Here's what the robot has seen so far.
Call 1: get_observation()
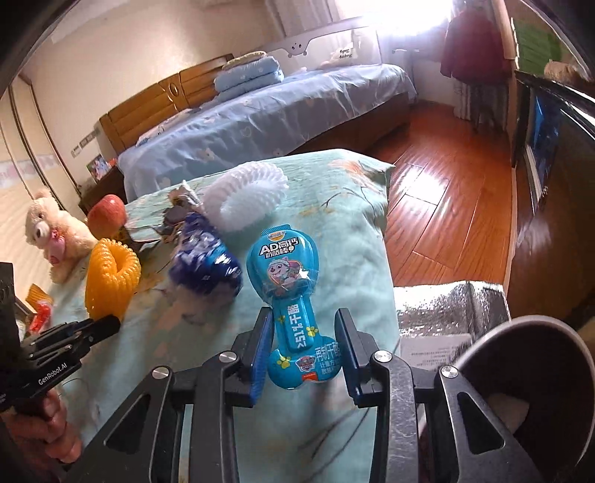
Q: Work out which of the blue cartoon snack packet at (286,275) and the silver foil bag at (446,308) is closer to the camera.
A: blue cartoon snack packet
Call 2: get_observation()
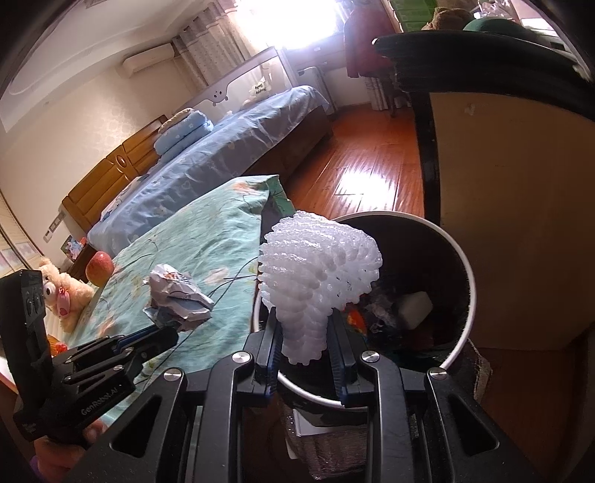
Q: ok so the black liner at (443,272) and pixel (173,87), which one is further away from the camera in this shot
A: pixel (173,87)
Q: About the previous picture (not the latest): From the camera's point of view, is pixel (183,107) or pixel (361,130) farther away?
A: pixel (183,107)
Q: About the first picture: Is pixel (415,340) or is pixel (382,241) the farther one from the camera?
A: pixel (415,340)
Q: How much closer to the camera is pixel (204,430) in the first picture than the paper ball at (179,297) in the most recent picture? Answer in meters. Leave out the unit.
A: 0.11
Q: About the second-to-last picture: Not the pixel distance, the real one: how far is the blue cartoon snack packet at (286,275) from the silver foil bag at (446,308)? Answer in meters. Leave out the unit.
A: 0.38
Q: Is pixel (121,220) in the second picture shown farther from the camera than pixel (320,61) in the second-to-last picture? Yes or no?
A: No
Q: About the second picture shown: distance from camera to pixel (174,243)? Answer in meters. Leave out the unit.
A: 0.36
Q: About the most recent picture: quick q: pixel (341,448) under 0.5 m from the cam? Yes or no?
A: Yes
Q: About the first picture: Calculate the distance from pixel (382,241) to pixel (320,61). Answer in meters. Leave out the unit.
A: 2.23
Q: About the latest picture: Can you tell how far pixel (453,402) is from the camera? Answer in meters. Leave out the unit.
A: 0.05
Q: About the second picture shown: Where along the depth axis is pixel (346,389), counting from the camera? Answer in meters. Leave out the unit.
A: 0.07
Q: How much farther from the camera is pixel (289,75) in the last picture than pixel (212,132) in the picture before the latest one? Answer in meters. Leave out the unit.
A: 0.90
